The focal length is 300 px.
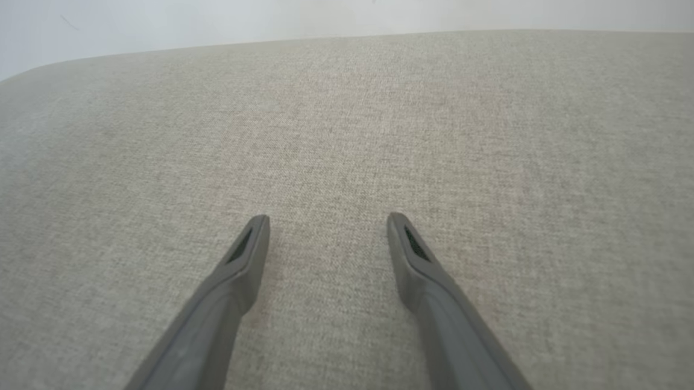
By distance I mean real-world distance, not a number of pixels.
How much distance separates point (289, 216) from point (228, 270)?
1.41 inches

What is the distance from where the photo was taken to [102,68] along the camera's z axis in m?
0.293

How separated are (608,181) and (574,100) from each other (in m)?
0.056

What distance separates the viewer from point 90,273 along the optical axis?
0.105m

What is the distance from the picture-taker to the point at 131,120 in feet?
0.617

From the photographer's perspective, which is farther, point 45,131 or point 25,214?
point 45,131

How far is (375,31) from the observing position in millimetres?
424

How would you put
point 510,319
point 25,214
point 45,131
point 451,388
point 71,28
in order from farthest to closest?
point 71,28
point 45,131
point 25,214
point 510,319
point 451,388

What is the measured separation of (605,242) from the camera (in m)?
0.092

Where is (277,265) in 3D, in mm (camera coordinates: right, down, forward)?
(-24, 24, 98)

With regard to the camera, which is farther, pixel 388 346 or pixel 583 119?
pixel 583 119

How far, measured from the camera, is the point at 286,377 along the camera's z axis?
76 mm

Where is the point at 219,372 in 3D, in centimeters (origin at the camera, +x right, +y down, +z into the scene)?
(-2.9, 4.1, 6.4)

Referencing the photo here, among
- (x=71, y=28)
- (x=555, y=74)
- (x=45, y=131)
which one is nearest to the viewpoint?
(x=555, y=74)

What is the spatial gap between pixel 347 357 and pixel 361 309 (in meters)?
0.014

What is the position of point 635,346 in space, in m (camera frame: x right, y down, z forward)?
(0.075, 0.039, 0.072)

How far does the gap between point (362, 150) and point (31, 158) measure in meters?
0.200

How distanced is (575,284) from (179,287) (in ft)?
0.407

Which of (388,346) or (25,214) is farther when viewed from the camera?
(25,214)

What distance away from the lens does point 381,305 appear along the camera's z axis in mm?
86

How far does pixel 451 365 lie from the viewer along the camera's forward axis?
0.061 meters

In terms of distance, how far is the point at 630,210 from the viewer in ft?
0.324

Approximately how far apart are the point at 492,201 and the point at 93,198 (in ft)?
0.569
